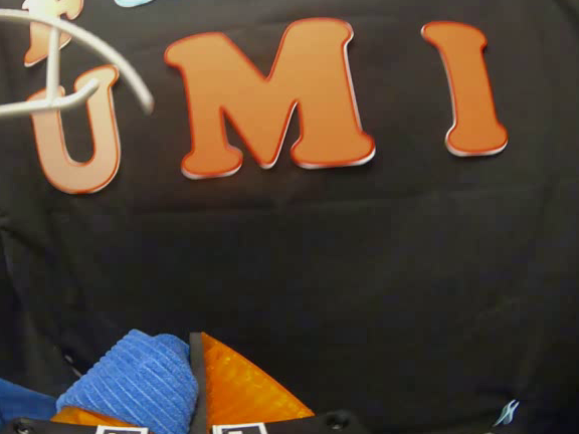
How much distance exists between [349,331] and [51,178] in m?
0.850

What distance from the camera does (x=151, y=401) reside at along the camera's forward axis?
8.1 centimetres

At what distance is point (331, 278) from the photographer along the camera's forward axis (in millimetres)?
667

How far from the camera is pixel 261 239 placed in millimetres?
655

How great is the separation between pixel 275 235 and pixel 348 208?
158 mm

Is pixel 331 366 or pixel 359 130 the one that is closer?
pixel 359 130

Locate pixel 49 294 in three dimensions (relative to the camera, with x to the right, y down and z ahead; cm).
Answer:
(-68.4, 28.6, 73.2)

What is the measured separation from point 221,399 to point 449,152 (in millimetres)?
654

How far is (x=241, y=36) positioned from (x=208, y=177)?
0.342m

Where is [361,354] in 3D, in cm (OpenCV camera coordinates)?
(19.5, 35.9, 69.7)

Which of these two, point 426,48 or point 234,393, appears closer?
point 234,393

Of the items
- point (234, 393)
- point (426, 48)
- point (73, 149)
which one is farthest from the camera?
point (73, 149)

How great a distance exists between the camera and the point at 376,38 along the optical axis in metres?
0.550

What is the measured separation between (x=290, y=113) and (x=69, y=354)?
3.405ft

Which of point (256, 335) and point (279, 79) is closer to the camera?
point (279, 79)

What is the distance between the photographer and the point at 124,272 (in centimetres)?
69.1

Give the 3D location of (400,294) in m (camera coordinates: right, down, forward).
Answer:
(0.254, 0.188, 0.666)

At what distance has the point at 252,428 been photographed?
0.073 metres

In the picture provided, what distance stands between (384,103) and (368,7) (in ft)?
0.788

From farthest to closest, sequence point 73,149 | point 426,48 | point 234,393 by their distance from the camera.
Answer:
point 73,149
point 426,48
point 234,393

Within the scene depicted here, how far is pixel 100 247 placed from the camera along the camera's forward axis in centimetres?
68.0

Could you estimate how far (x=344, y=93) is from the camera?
579mm

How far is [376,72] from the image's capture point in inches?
22.34
